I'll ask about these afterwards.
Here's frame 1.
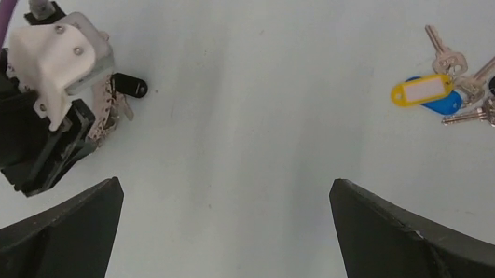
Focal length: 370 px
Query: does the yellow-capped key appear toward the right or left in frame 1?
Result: Right
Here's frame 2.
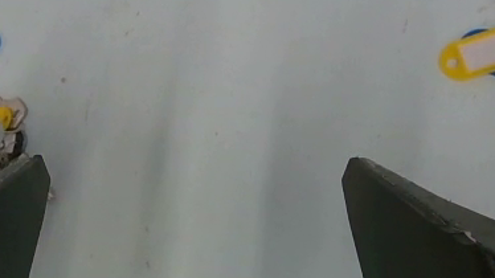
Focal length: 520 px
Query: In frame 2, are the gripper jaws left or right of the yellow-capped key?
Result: Left
